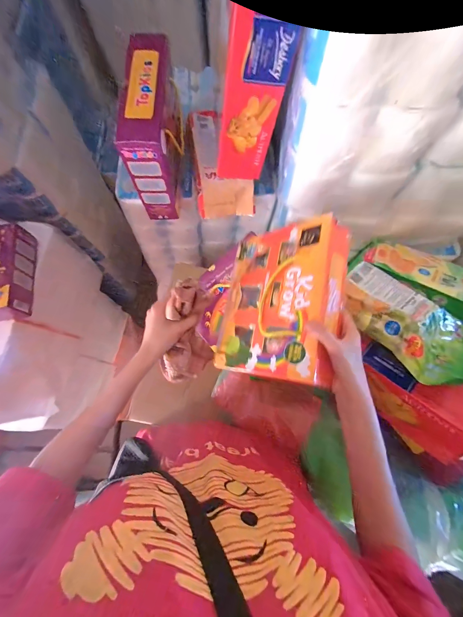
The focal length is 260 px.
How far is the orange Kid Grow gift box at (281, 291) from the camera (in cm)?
42.6
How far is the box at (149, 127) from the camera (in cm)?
50.3
